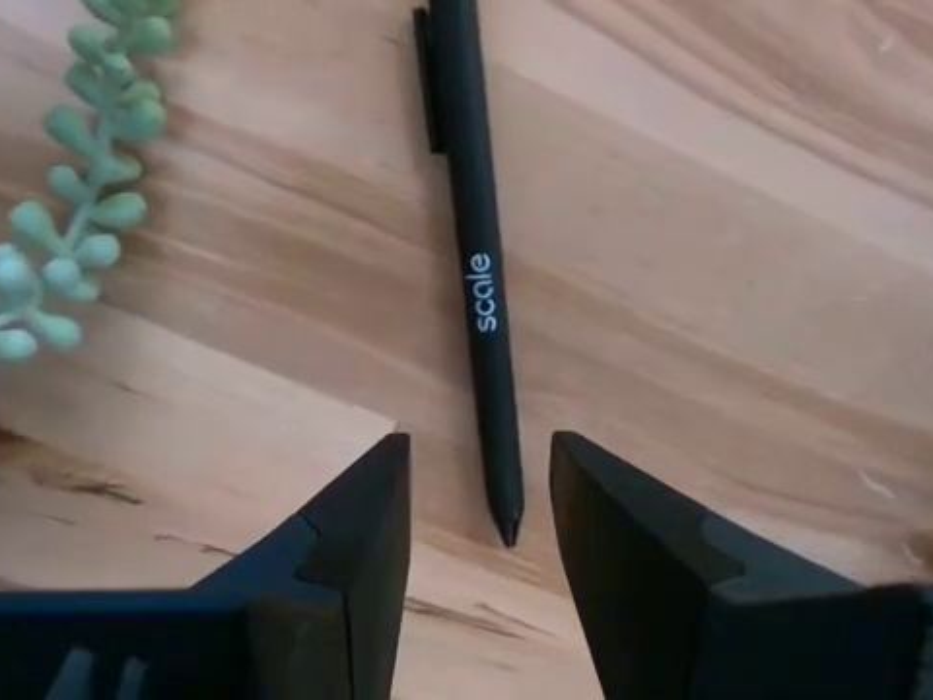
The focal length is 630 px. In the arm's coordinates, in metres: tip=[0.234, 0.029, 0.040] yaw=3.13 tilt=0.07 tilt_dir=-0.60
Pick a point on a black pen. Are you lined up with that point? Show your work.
Black pen: pixel (500, 424)
Going straight down, the gripper lands at: (483, 368)
Offset right in the image ≈ 0.004 m
Offset up in the image ≈ -0.016 m
Image right, in the arm's axes = (cos(yaw), sin(yaw)) = (cos(3.13), sin(3.13)) = (-1.000, 0.012)
Image up, in the arm's axes = (-sin(yaw), cos(yaw)) = (-0.012, -1.000)
Move = offset right · image right + offset up · image up = 0.004 · (-1.000, 0.012) + (-0.016) · (-0.012, -1.000) = (-0.004, 0.016) m
Goal = tip + move = (0.234, 0.029) + (-0.004, 0.016) = (0.230, 0.045) m
Length of the move = √((-0.004)² + 0.016²) = 0.016 m
Lined up (within 0.02 m)? 0.016 < 0.02, so yes
